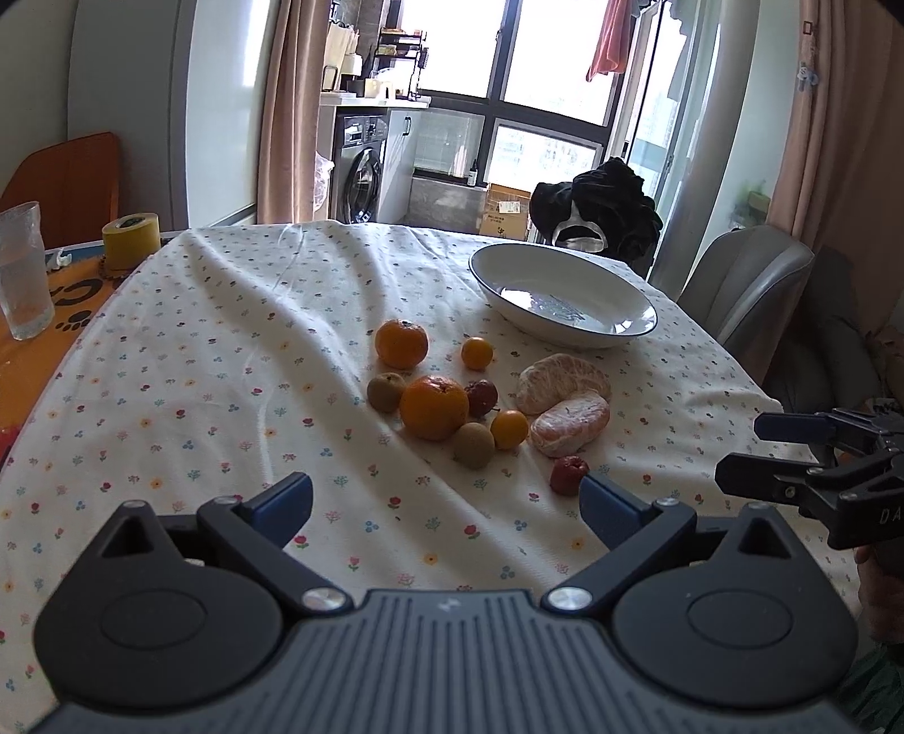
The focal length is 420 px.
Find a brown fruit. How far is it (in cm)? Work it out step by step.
Pixel: (384, 390)
Opposite edges: (377, 410), (391, 373)
Size in the image = √((391 − 377)² + (410 − 373)²) = 40 px
Real size ≈ 2.6 cm
Distance = focal length × real size ÷ size in the image = 420 × 2.6 ÷ 40 = 27.3 cm
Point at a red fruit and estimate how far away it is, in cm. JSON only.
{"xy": [569, 470], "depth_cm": 23.9}
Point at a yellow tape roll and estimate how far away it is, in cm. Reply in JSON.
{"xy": [130, 238], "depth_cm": 37.4}
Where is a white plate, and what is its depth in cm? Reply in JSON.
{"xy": [553, 294], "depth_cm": 46.7}
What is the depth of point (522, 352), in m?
0.364
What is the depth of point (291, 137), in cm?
104.8
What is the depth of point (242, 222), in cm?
106.7
